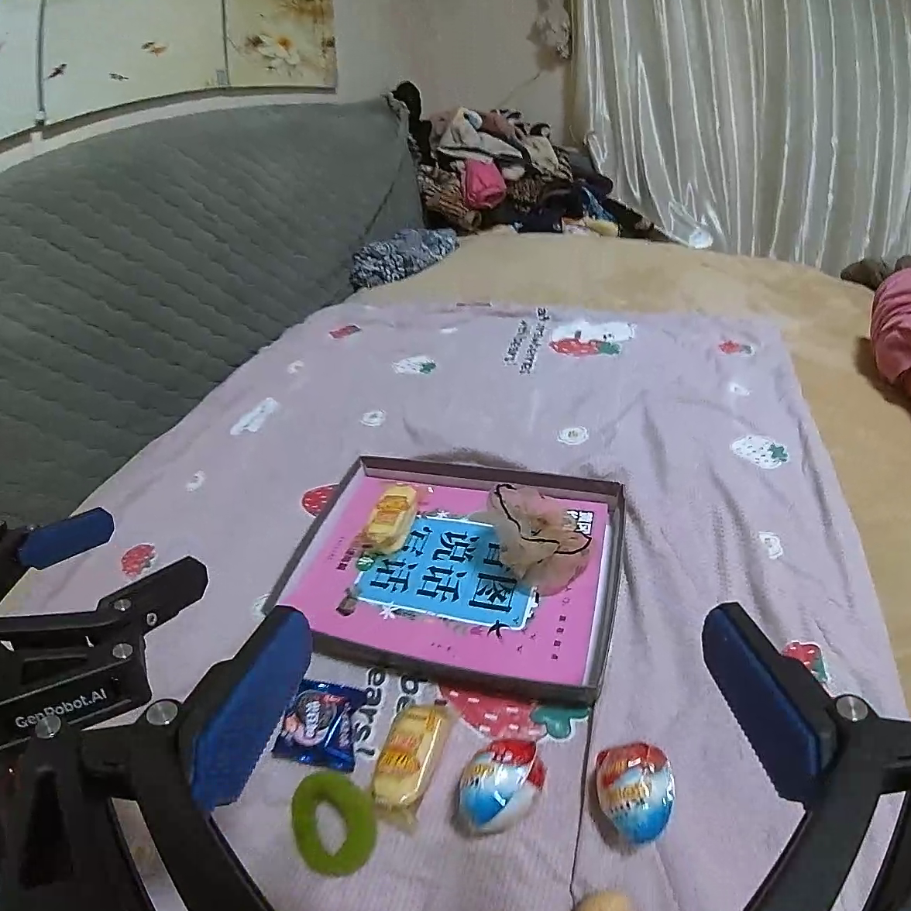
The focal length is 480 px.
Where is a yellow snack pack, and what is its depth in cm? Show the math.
Location: (391, 519)
Edges: (371, 556), (409, 485)
Apparent size = √((409 − 371)² + (556 − 485)²) = 81 px
Physical size ≈ 8.5 cm
Distance from the camera = focal length × physical size ÷ apparent size = 480 × 8.5 ÷ 81 = 50.4 cm
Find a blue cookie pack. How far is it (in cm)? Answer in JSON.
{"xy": [319, 724], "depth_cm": 30.4}
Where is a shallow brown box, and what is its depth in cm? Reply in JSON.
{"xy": [612, 596], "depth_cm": 39.2}
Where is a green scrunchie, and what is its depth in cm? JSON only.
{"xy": [333, 821], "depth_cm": 25.4}
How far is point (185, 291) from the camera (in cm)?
72.7
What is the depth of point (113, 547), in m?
0.451
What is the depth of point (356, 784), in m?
0.280
